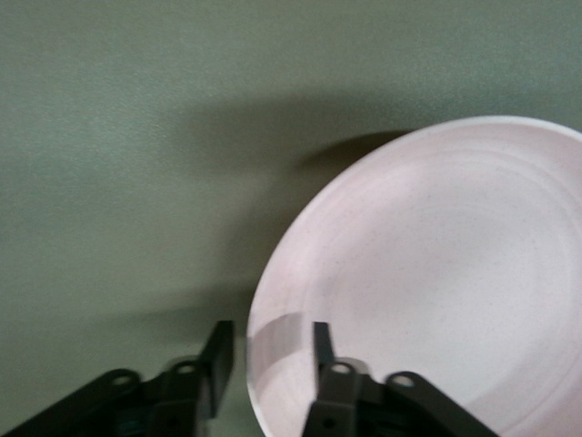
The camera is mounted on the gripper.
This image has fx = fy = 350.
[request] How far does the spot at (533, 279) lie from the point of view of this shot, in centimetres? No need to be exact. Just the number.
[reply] 18
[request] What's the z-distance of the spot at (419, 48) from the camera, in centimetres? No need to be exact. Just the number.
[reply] 15
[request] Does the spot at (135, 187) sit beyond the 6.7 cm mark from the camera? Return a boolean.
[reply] true
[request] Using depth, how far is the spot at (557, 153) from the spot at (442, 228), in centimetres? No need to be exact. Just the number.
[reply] 6
